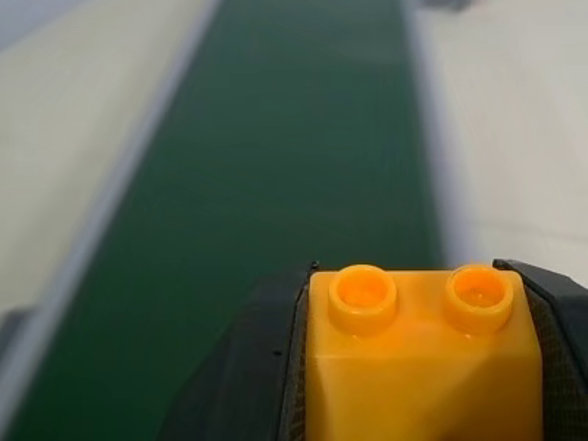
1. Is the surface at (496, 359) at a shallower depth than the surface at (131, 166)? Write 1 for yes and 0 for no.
1
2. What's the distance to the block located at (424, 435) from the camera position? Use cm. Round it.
About 7cm
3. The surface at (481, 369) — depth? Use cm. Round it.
About 7cm
